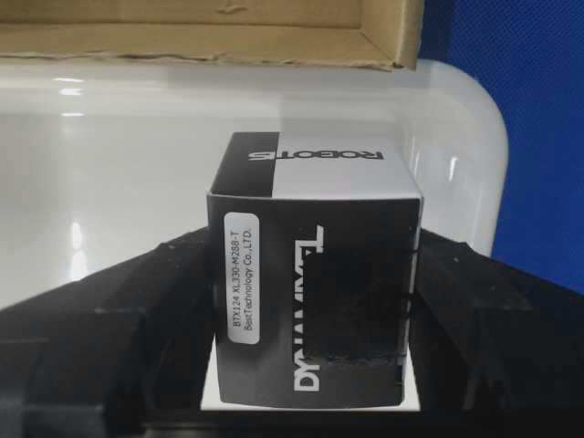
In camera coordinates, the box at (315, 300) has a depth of 5.5 inches.
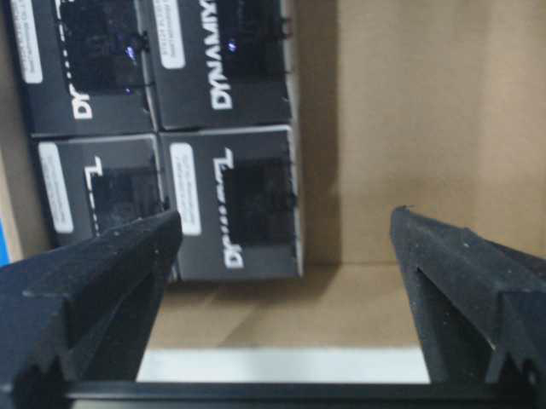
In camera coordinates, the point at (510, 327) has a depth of 3.4 inches.
